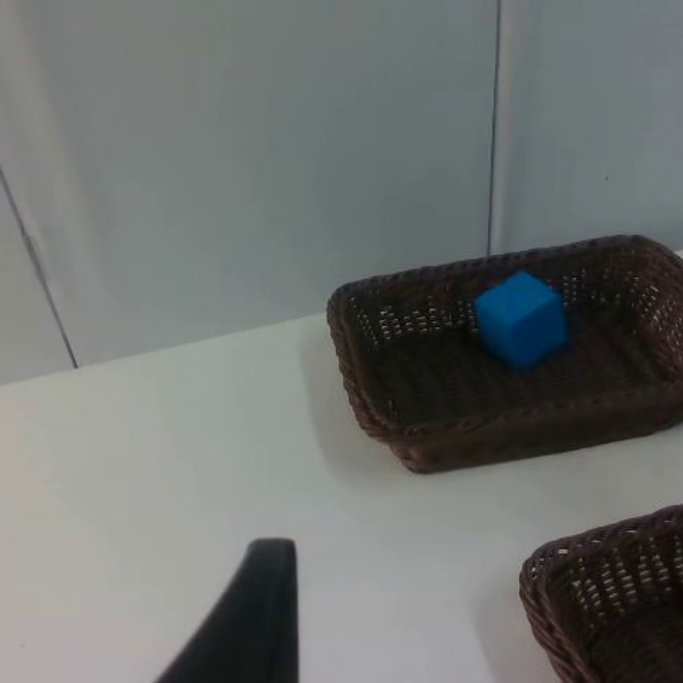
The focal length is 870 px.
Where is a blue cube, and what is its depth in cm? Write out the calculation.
Position in the image: (520, 318)
Edge pixels: (484, 343), (560, 295)
Size in pixels = sqrt((560 - 484)^2 + (343 - 295)^2) = 90 px
Actual size: about 7.3 cm
Depth = focal length * actual size / size in pixels = 870 * 7.3 / 90 = 70.6 cm
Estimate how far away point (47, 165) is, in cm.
66.5
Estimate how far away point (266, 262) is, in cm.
77.0
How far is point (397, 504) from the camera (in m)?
0.641
